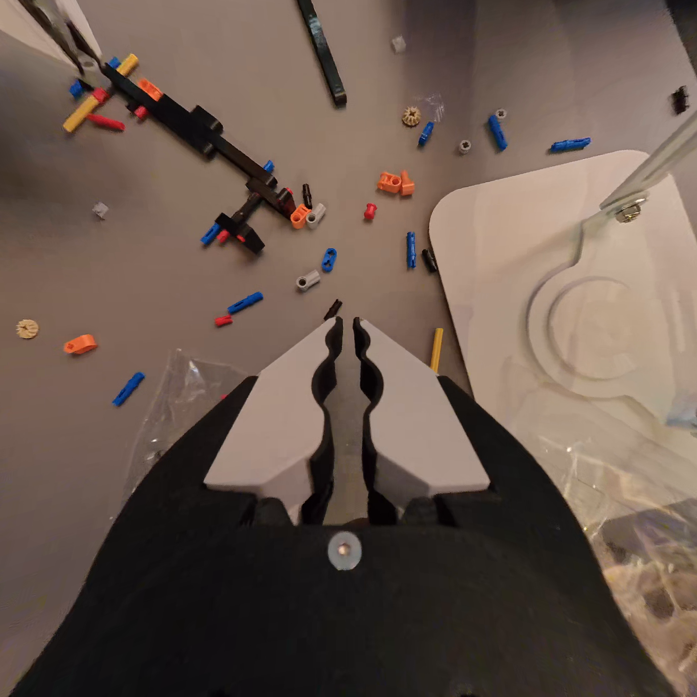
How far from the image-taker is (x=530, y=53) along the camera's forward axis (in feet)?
0.69

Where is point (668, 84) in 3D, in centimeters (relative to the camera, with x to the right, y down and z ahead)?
(22.6, -18.6, 20.7)

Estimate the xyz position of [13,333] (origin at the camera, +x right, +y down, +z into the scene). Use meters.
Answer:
(-0.224, -0.010, 0.196)

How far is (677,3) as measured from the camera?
0.695 ft

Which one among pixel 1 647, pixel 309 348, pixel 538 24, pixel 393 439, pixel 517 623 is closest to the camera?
pixel 517 623

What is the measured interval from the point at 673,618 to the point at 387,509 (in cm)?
17.4

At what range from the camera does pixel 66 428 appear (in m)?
0.19

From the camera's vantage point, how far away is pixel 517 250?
0.638ft

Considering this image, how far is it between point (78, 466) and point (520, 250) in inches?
12.61

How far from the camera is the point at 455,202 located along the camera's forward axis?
0.20 metres

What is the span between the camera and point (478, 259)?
195 millimetres

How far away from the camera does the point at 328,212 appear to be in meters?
0.20

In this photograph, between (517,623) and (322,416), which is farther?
(322,416)

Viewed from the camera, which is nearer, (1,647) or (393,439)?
(393,439)

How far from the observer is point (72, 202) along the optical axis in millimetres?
204

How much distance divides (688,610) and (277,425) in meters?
0.27

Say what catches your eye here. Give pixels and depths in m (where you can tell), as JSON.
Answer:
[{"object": "small black pin", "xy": [333, 308]}, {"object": "yellow axle", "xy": [436, 349], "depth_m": 0.188}]

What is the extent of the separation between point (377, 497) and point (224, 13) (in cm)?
36.0
